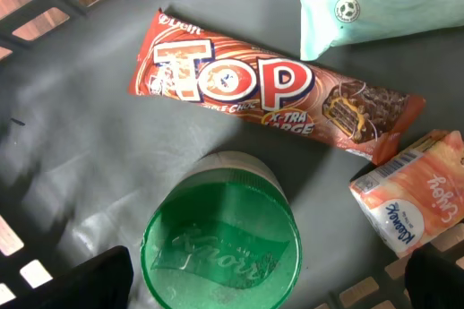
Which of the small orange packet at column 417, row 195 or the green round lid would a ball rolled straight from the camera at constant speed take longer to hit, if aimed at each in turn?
The small orange packet.
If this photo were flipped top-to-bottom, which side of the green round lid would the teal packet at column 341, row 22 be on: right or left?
Right.
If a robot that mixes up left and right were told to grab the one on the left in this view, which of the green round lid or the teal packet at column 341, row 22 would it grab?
The teal packet.
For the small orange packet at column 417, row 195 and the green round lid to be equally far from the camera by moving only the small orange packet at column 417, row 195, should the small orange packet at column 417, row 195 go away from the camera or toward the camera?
Toward the camera.
